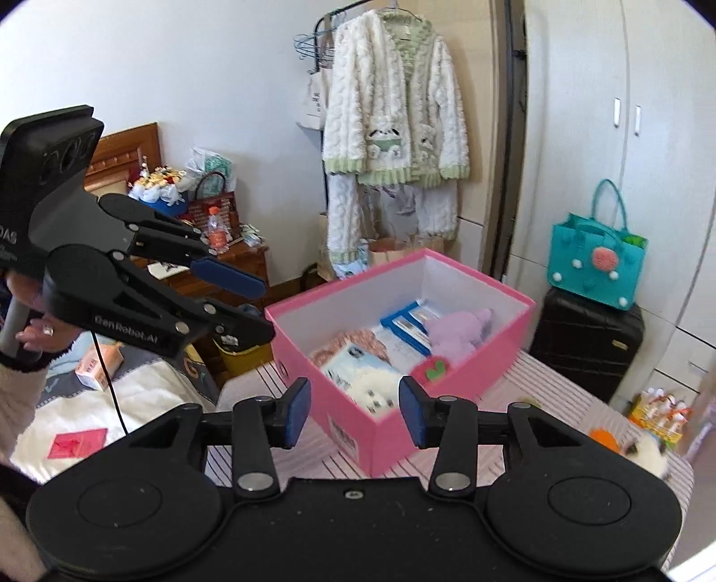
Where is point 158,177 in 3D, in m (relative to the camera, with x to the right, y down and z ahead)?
(-0.695, -0.475, 0.974)

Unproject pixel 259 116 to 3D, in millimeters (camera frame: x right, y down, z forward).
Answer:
(-410, -845, 1233)

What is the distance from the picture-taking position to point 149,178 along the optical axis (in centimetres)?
97.1

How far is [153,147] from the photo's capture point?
1015 mm

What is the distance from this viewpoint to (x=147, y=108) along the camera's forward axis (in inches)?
36.80

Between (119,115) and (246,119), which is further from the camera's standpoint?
(246,119)

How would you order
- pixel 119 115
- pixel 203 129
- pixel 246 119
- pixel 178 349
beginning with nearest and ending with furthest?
pixel 178 349 → pixel 119 115 → pixel 203 129 → pixel 246 119

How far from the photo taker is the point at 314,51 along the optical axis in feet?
3.702

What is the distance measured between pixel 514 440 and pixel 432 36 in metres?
1.266

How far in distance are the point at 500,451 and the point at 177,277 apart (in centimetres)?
106.9

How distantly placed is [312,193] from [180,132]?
28.32 inches

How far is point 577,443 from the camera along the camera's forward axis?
0.070 meters

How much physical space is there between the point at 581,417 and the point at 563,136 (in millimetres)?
877

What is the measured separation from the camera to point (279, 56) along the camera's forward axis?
1.114 m

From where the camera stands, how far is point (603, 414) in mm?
346

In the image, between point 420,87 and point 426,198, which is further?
point 426,198

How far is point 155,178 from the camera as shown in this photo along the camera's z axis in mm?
965

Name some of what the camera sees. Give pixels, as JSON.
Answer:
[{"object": "white plush", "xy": [646, 455]}]
